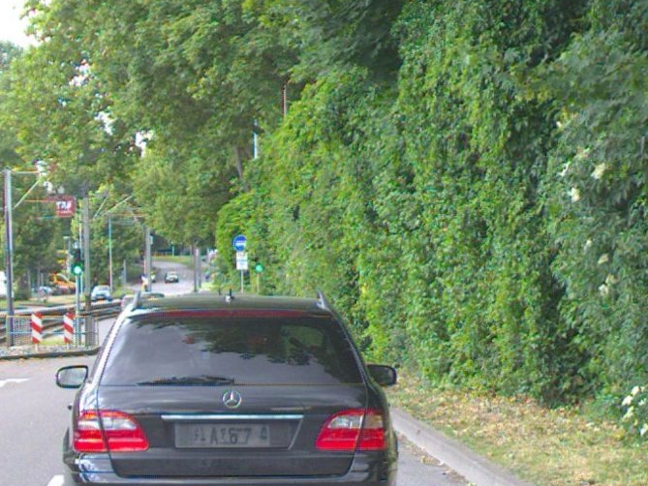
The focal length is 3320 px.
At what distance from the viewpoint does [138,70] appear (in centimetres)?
7568

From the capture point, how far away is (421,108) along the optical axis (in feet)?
135

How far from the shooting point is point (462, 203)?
3822 cm

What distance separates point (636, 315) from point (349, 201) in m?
29.5

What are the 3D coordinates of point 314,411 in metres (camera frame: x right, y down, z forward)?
(-0.05, 0.84, 16.61)

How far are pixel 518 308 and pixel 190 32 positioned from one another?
1501 inches

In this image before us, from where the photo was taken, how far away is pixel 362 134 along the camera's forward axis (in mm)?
50738

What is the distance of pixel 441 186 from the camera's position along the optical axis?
41068 mm

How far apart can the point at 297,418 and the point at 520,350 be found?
1963 centimetres

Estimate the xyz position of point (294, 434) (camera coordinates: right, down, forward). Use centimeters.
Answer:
(-15, 94, 1650)

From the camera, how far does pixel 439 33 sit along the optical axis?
3612cm

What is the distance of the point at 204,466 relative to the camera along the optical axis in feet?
54.2

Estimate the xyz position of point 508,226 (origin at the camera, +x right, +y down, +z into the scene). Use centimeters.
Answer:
(196, -17, 3543)

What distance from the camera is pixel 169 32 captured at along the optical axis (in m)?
72.6

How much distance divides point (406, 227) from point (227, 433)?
111 feet

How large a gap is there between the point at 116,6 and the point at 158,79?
2935mm

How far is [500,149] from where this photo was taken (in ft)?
117
